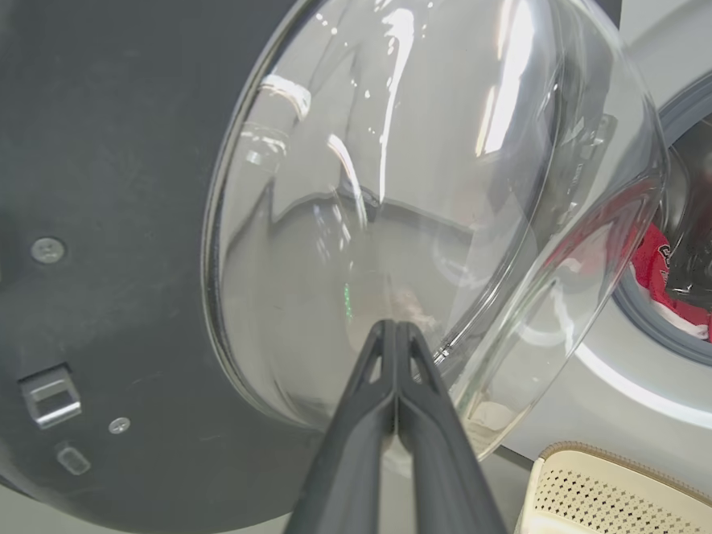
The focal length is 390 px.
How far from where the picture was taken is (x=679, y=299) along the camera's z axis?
15.77 inches

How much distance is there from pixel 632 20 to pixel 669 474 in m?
0.503

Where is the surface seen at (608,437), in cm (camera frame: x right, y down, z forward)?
(31.6, 21.3, 44.3)

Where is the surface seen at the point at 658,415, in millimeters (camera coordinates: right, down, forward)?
(347, 170, 400)

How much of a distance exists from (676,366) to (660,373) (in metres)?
0.019

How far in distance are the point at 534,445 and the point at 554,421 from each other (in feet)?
0.196

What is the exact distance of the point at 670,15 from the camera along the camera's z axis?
10.96 inches

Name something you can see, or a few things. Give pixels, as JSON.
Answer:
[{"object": "door", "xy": [401, 227]}]

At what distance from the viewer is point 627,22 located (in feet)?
0.954

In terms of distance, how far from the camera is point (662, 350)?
1.265 feet

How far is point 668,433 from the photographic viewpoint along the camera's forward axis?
1.324 feet

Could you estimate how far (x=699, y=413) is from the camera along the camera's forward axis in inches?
15.31

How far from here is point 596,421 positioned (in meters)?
0.443

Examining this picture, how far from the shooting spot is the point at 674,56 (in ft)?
0.974
